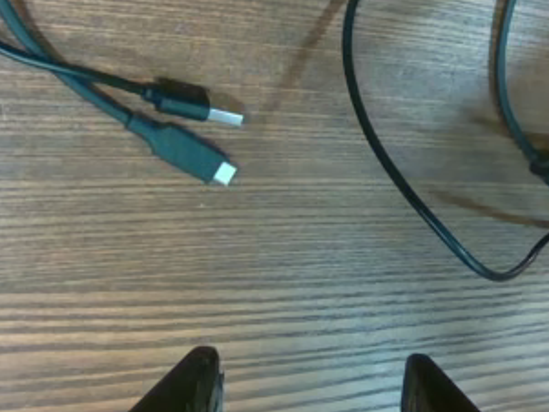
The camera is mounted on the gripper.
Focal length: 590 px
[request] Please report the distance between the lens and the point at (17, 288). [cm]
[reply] Measured from the camera, the point at (17, 288) is 20.4 centimeters away.
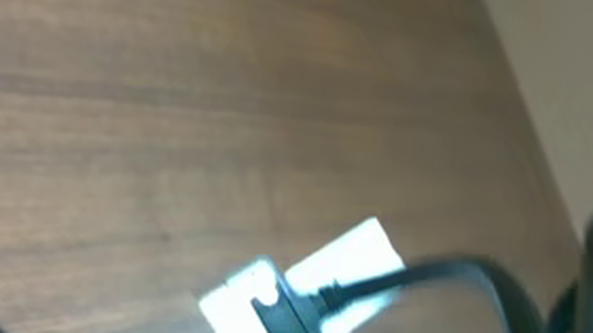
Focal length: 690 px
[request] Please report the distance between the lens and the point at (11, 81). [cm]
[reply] Measured from the camera, the point at (11, 81) is 43.3 centimeters away.
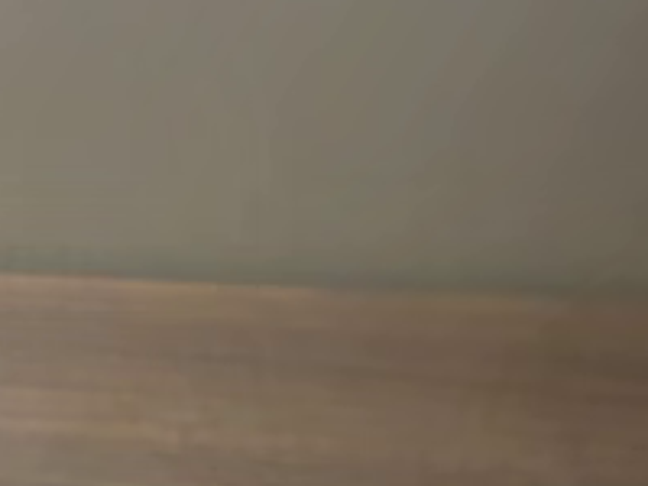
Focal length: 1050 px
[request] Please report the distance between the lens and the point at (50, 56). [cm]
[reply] Measured from the camera, the point at (50, 56) is 60.0 centimeters away.
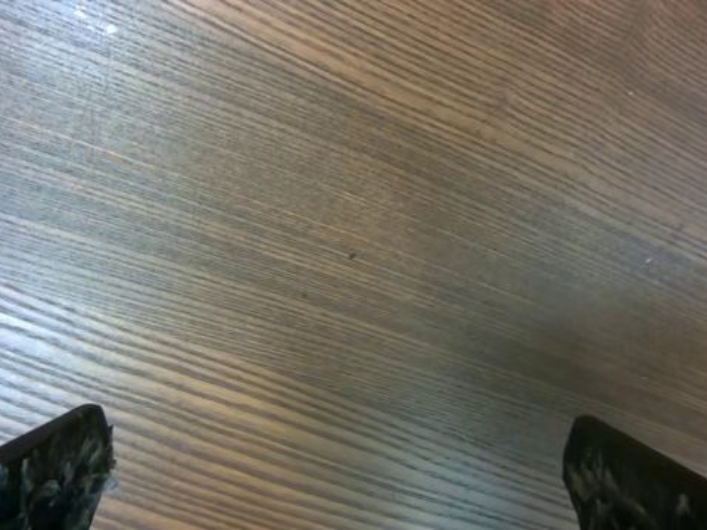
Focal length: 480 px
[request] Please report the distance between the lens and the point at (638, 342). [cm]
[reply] Measured from the camera, the point at (638, 342) is 23.0 centimeters away.
